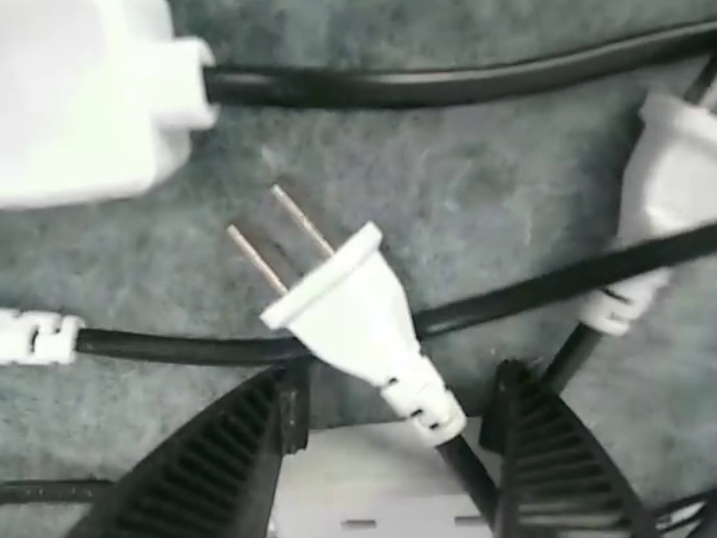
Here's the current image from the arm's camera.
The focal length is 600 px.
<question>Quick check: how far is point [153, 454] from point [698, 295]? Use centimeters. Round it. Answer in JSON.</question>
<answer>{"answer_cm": 10}</answer>
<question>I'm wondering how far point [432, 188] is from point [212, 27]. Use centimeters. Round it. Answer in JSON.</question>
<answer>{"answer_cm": 5}</answer>
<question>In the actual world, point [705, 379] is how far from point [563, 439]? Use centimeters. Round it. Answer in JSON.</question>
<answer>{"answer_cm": 5}</answer>
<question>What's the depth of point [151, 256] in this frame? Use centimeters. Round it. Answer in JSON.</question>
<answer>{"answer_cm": 12}</answer>
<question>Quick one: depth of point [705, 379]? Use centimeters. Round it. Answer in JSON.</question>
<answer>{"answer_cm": 12}</answer>
